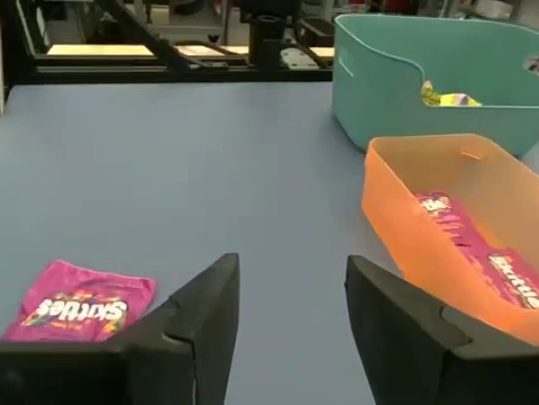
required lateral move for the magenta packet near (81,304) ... left
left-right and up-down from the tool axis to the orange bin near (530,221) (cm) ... 21.0 to the right / 6.3 down
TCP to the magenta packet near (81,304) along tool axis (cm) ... 10.5
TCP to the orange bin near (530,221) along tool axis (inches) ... 7.1
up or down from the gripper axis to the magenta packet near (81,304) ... down
